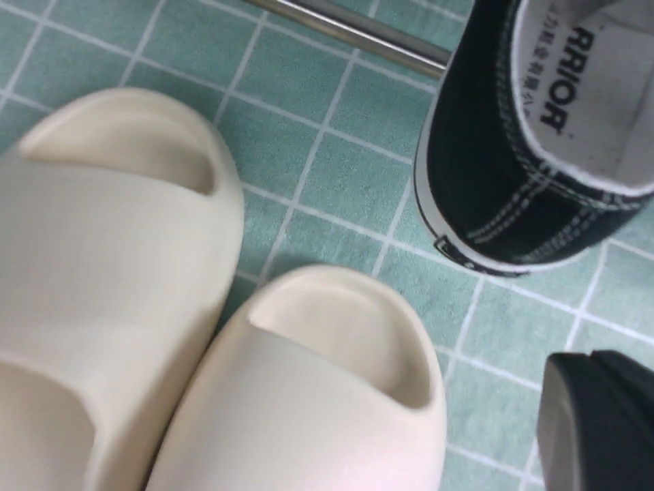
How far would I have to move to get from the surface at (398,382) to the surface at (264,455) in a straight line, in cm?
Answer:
8 centimetres
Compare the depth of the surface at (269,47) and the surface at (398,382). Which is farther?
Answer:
the surface at (269,47)
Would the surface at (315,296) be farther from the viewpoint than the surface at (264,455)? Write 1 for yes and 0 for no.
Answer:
1
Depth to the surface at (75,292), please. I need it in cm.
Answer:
21 centimetres
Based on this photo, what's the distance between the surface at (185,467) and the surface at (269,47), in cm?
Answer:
19 centimetres
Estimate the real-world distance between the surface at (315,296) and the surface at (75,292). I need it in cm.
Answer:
10 centimetres
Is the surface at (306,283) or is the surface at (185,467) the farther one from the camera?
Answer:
the surface at (306,283)
